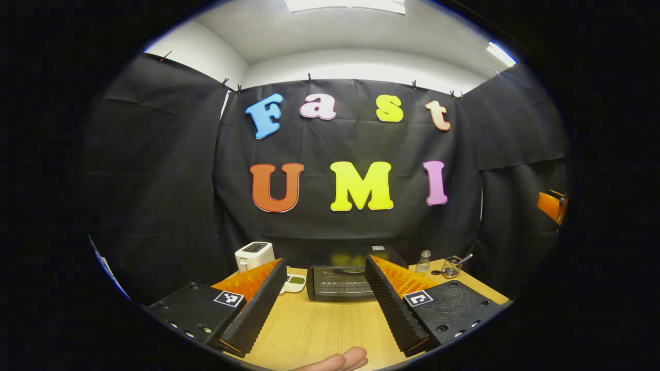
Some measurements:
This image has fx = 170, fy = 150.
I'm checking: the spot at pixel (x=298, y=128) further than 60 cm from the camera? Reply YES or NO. YES
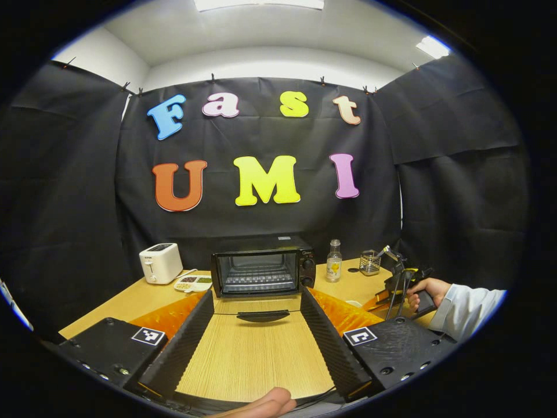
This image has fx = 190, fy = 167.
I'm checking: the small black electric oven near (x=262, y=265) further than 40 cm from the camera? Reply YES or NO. YES
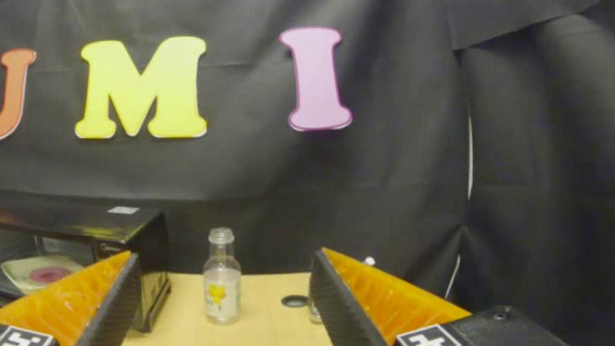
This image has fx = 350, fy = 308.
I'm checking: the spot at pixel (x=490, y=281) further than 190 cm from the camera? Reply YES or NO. NO
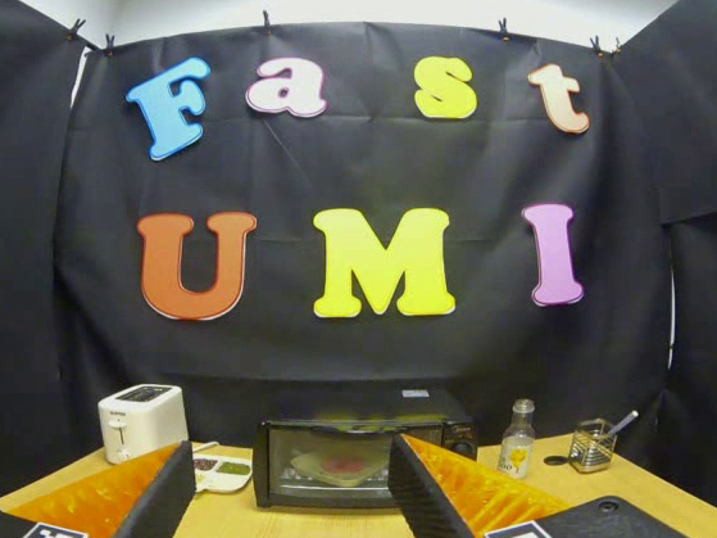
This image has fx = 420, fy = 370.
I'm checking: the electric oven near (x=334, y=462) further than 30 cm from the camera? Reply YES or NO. YES
